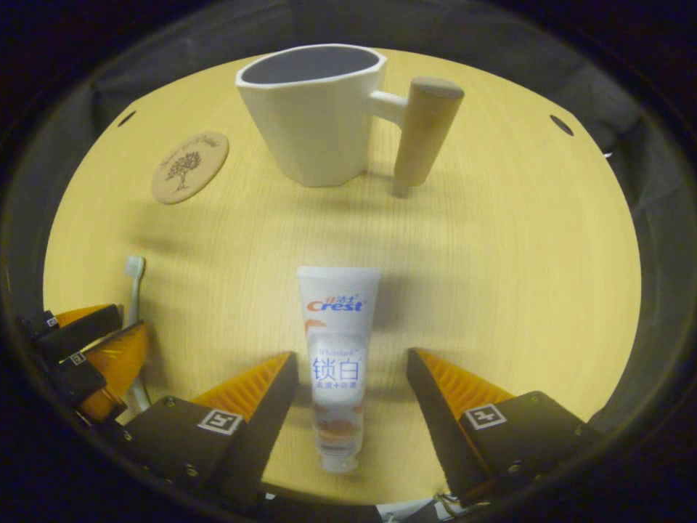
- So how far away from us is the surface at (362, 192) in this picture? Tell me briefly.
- Depth: 16.2 cm.
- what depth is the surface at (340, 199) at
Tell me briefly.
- Somewhere near 16.1 cm.
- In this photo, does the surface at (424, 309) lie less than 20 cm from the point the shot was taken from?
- yes
